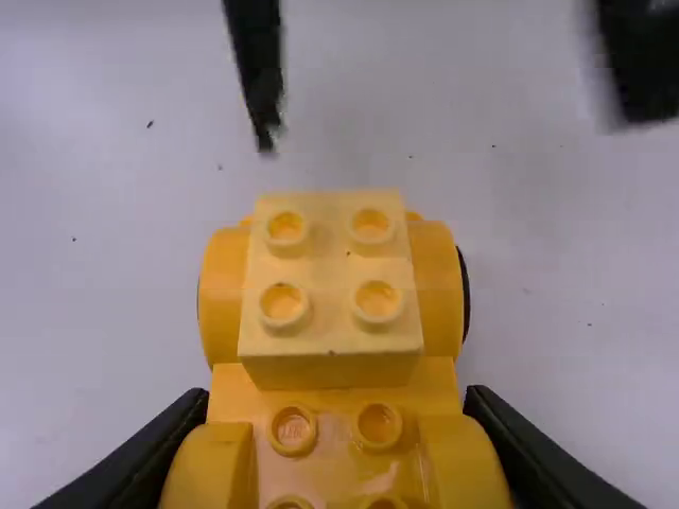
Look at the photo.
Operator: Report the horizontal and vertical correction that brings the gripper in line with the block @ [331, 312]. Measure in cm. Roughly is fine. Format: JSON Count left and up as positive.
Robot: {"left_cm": 0, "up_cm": 3}
